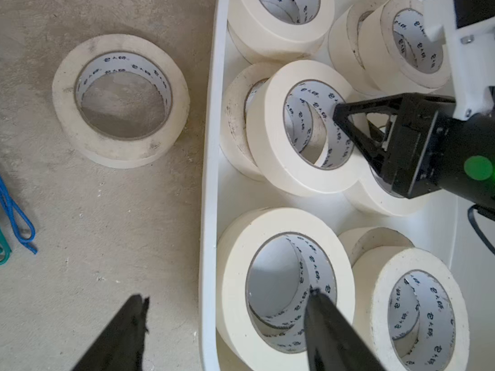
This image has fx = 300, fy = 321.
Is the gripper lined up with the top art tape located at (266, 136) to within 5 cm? yes
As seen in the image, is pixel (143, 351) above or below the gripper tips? Pixel (143, 351) appears below the gripper tips in the image.
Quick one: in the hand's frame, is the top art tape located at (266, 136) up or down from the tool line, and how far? You'd move 0.024 m down.
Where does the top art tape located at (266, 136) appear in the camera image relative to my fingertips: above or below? In the camera image, the top art tape located at (266, 136) is above the fingertips.
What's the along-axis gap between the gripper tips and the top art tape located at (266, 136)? Still 0.165 m.
